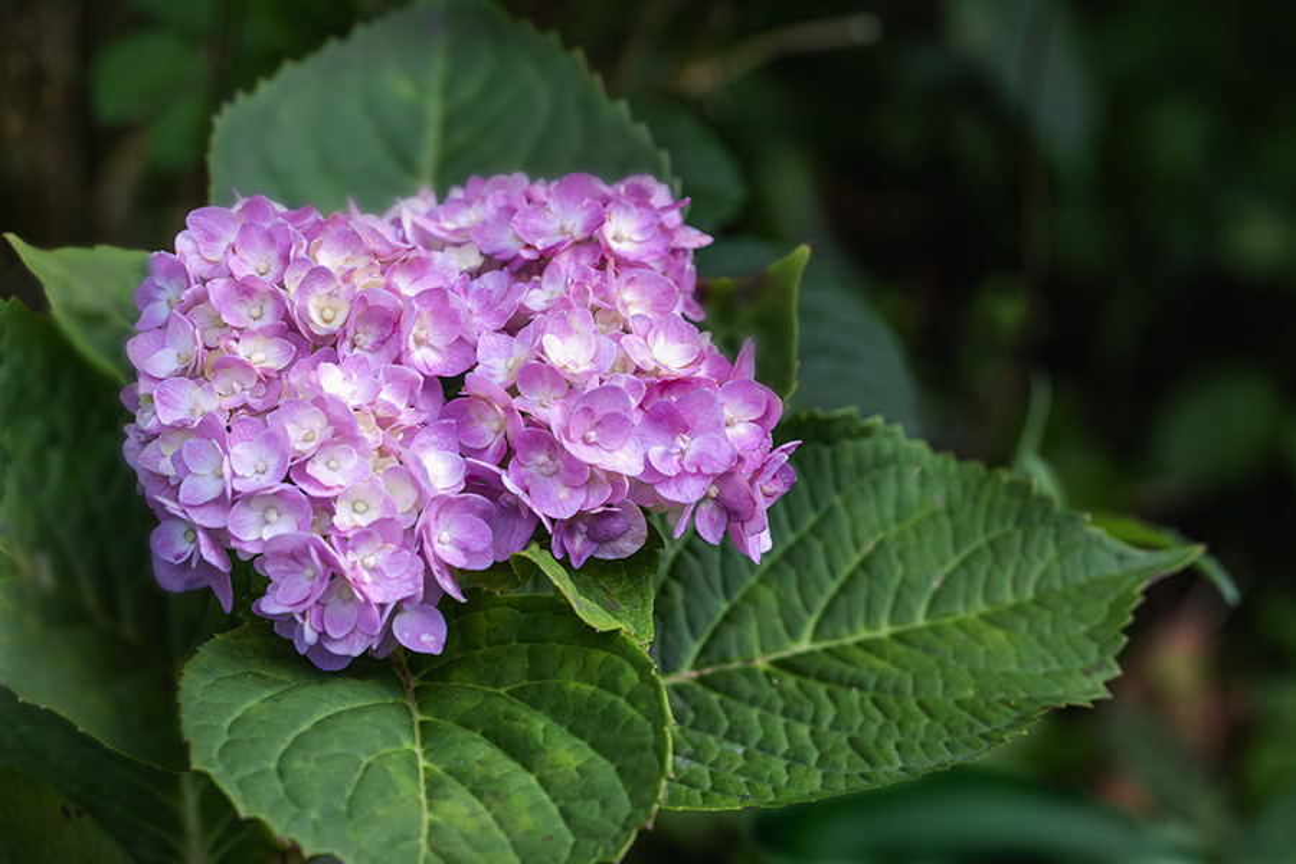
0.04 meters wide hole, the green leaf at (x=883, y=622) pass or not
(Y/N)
N.

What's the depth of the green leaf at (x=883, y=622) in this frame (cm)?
39 centimeters.

